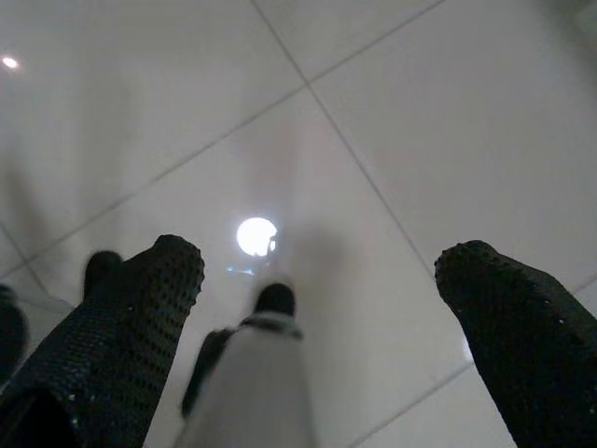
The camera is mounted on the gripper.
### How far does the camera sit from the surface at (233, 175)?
The depth is 639 mm.

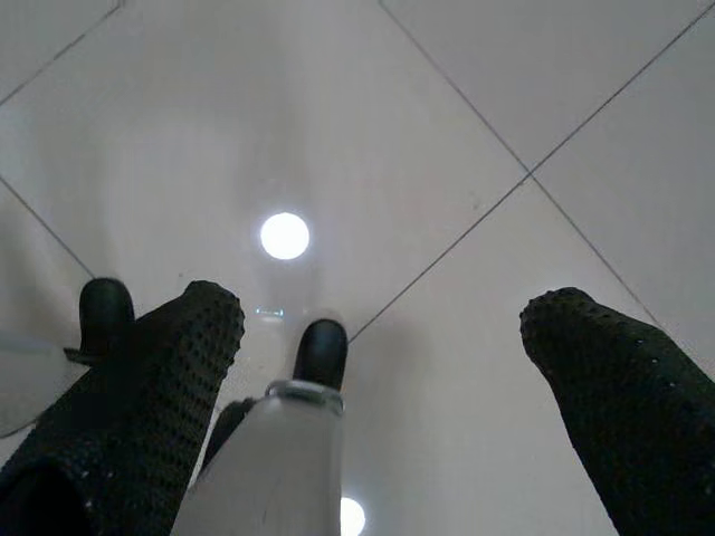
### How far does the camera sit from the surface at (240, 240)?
The depth is 605 mm.

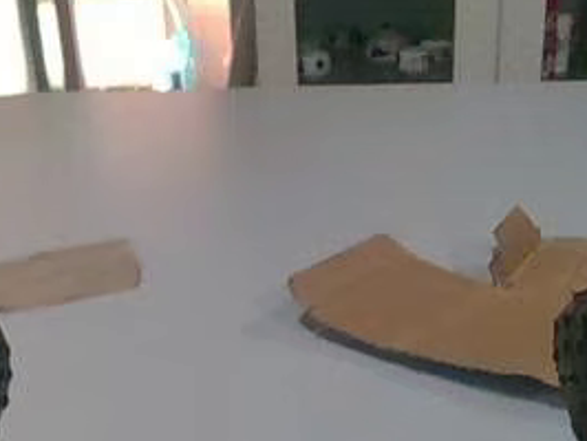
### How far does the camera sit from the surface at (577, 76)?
The depth is 1280 mm.

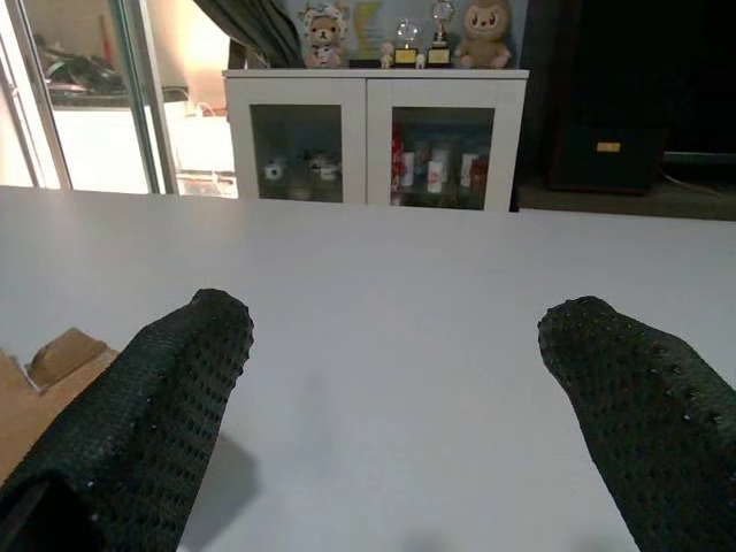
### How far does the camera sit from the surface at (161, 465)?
The depth is 66 mm.

